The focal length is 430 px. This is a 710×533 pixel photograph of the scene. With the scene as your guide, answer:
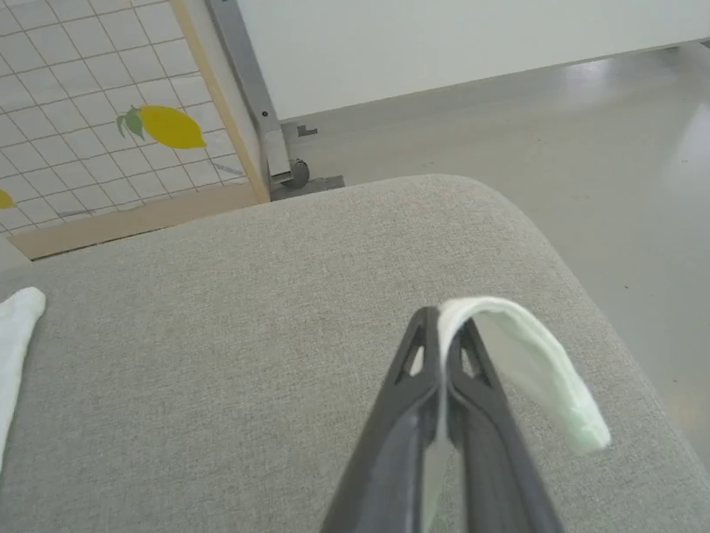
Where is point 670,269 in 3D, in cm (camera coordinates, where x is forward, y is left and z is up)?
(65.3, -53.5, -0.4)

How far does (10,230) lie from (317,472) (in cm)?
93.0

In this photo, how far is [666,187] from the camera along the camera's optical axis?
77.6 centimetres

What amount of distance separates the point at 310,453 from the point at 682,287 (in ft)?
2.288

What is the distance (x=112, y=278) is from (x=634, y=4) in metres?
1.159

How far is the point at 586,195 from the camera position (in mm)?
805

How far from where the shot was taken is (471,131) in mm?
1015

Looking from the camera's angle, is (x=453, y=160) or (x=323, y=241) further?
(x=453, y=160)

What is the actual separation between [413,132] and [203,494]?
38.17 inches

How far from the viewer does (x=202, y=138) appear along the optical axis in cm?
80.5

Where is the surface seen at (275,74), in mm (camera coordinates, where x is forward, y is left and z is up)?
(912, 157, 389)

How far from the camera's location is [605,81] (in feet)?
3.475

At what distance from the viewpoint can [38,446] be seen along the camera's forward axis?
0.240 m

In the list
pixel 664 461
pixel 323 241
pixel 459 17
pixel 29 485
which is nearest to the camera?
pixel 664 461

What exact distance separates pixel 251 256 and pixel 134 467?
149 mm

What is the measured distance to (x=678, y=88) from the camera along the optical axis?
3.221 feet

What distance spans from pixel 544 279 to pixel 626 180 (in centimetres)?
70.2

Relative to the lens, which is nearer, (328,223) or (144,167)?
(328,223)

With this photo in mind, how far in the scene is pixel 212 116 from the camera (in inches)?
30.65

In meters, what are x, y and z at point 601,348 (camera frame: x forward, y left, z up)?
(0.239, -0.149, -0.050)

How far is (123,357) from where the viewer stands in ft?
0.897

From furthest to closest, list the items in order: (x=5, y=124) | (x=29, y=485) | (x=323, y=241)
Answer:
(x=5, y=124)
(x=323, y=241)
(x=29, y=485)

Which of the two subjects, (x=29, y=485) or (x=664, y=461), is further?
(x=29, y=485)
